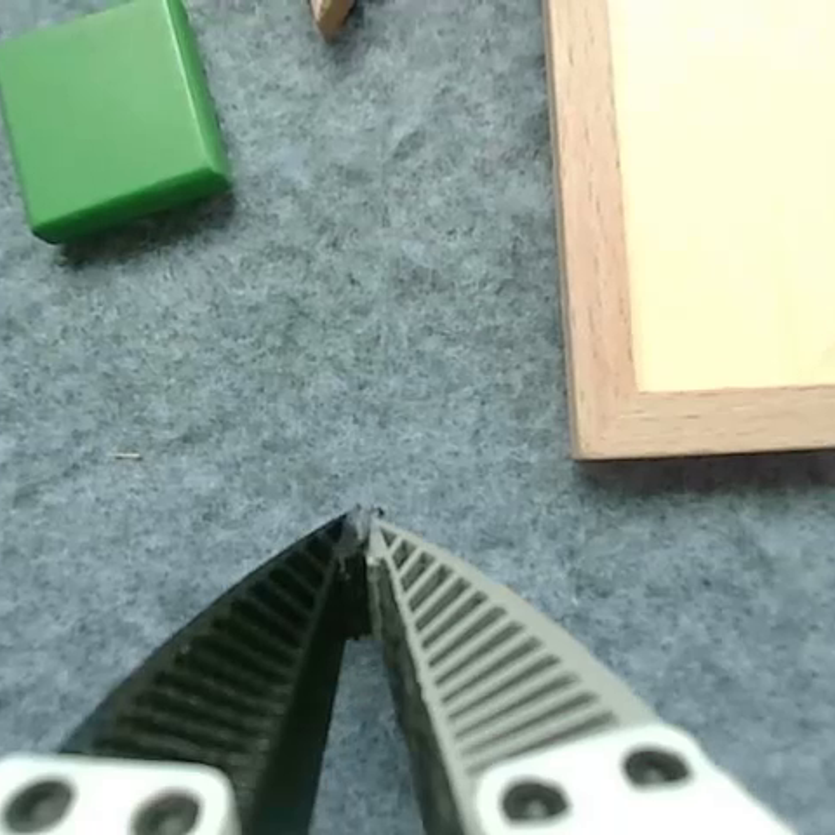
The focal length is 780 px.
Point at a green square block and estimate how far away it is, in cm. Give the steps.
Position in the image: (108, 113)
Endpoints: (11, 145), (208, 91)
Span in the image = √((208 - 11)² + (145 - 91)²) = 204 px
True span ≈ 3.5 cm
Depth = focal length × true span / span in the image = 780 × 3.5 / 204 = 13.4 cm
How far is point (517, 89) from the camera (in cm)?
13.8
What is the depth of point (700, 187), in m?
0.13
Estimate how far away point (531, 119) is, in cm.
13.7
